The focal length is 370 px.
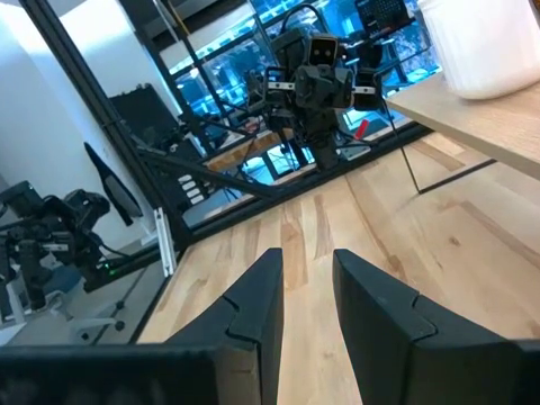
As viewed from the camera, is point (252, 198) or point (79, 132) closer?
point (252, 198)

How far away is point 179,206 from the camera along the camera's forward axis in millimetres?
830

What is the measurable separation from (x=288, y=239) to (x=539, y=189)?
1.151ft

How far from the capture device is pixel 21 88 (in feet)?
12.88

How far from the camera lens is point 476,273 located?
333 millimetres

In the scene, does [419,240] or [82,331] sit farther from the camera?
[82,331]

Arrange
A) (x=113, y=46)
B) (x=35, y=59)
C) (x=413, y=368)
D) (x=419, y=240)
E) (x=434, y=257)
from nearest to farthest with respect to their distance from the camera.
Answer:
(x=413, y=368) < (x=434, y=257) < (x=419, y=240) < (x=35, y=59) < (x=113, y=46)

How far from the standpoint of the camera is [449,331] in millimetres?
62

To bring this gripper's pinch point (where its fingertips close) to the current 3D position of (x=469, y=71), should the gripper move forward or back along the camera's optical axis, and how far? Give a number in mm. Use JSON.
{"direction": "forward", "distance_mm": 163}

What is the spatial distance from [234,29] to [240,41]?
0.28 meters

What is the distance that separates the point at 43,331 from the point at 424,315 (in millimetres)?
3472

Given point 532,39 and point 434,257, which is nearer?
point 532,39

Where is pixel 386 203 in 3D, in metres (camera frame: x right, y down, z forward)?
(0.175, 0.001, 0.547)

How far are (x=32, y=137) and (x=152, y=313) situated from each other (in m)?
4.30

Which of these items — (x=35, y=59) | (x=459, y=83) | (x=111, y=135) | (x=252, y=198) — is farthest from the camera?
(x=35, y=59)

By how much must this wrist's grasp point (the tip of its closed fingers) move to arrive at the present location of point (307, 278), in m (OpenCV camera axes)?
(0.034, 0.079, 0.361)

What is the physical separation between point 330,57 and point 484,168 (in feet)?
0.92

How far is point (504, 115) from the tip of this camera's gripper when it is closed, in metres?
0.21

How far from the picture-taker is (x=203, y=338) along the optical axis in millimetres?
59

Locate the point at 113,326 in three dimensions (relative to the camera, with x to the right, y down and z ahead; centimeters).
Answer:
(-116.3, 92.3, 275.4)

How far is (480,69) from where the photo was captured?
263 millimetres

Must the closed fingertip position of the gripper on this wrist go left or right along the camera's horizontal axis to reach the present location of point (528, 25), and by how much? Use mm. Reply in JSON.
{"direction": "right", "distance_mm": 161}

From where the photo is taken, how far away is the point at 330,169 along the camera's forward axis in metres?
0.77

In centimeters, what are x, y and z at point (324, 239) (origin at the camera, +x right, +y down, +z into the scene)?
(8.1, 5.4, 54.4)

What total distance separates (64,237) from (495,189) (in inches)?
33.06

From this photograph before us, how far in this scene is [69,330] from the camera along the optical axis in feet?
8.79

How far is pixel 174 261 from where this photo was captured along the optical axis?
29.39 inches
